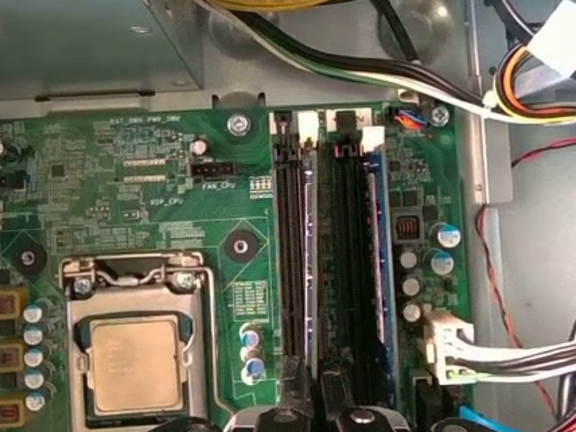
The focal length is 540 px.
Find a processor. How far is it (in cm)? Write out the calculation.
Pixel: (135, 362)
Edge pixels: (131, 317), (137, 411)
Span in the image = √((137 − 131)² + (411 − 317)²) = 94 px
Real span ≈ 3.2 cm
Depth = focal length × real span ÷ span in the image = 540 × 3.2 ÷ 94 = 18.4 cm
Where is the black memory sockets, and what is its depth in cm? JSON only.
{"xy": [291, 242], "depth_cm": 18.5}
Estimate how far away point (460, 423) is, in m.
0.098
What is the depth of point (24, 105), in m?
0.197
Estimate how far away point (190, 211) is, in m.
0.189
